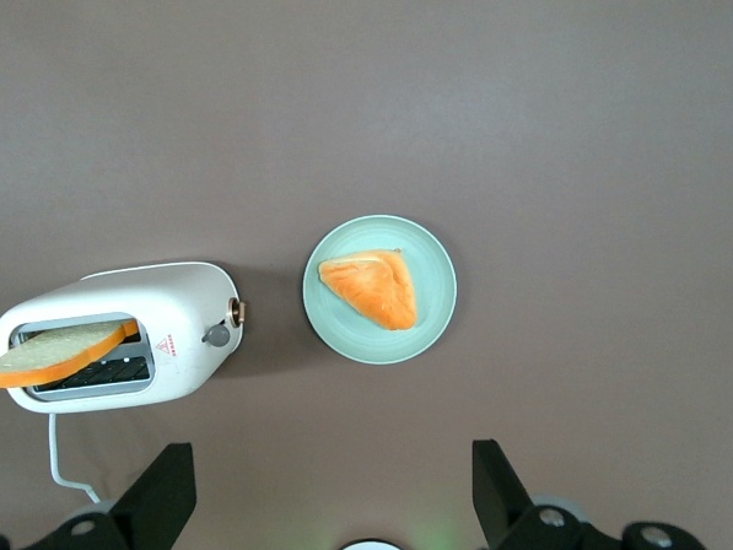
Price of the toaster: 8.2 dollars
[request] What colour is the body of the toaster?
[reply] White
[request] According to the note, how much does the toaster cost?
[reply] The toaster costs 8.2 dollars.
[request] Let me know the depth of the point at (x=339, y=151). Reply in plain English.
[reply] Roughly 23.9 inches.
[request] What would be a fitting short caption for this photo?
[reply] Breakfast time for a robot gripper
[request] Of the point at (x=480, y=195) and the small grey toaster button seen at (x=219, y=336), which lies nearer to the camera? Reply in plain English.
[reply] The small grey toaster button seen at (x=219, y=336) is closest.
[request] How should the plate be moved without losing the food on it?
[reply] Keep it level and move slowly
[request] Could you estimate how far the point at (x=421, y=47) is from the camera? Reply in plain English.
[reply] Close to 22.8 inches.
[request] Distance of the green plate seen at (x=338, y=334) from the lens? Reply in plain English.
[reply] Approximately 25.1 inches.
